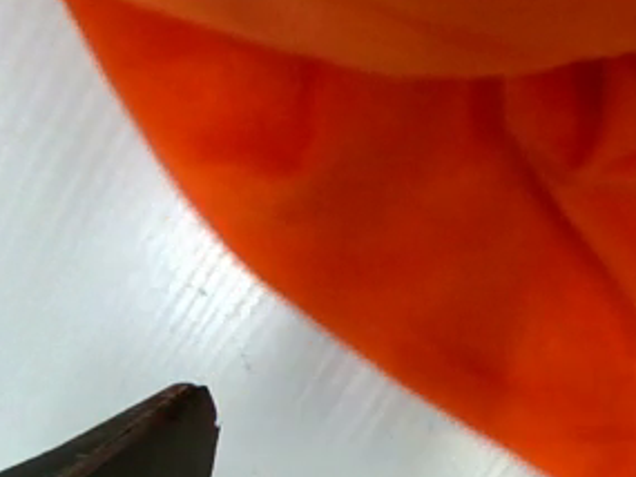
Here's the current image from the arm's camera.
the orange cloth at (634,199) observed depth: 18 cm.
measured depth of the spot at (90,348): 22 cm.
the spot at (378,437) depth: 21 cm.
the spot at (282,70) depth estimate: 19 cm.
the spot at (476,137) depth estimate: 19 cm.
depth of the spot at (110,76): 20 cm.
